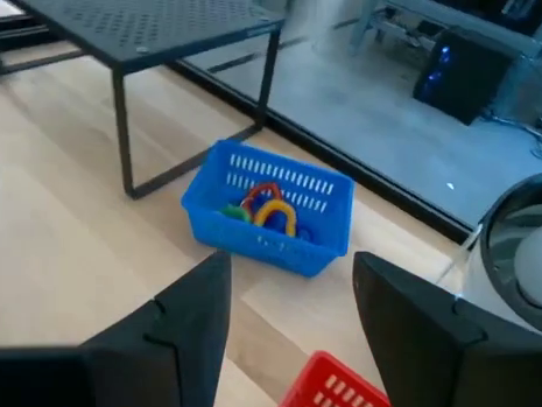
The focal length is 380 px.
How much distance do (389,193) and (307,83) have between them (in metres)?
2.285

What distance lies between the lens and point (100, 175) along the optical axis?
41.8cm

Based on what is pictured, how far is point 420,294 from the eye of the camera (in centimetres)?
7.8

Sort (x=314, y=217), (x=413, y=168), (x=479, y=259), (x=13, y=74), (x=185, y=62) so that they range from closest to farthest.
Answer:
(x=479, y=259), (x=314, y=217), (x=13, y=74), (x=185, y=62), (x=413, y=168)

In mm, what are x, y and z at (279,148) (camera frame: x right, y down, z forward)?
(11, -75, 522)

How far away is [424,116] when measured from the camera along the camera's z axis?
259.5 centimetres

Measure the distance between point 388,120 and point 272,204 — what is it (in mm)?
2260

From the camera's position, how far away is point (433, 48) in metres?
2.702

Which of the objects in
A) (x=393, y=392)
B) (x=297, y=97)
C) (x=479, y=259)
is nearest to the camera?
(x=393, y=392)

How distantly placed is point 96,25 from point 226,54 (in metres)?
2.569

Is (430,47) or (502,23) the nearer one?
(502,23)

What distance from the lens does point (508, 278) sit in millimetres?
249

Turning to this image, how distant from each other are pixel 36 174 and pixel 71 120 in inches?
4.20

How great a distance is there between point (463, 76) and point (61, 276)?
9.222 feet

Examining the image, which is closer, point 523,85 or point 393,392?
point 393,392

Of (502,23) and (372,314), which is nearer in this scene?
(372,314)

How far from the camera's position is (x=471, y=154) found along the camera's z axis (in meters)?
2.333

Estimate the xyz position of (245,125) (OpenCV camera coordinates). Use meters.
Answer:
(-0.037, -0.113, 0.547)

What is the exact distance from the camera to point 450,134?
2.469 m

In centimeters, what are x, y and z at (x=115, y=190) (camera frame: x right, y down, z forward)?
(-16.9, -1.4, 40.7)

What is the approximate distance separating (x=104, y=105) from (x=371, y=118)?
7.021 feet

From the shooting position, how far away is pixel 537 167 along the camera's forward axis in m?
2.382

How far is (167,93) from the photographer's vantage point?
0.564 meters
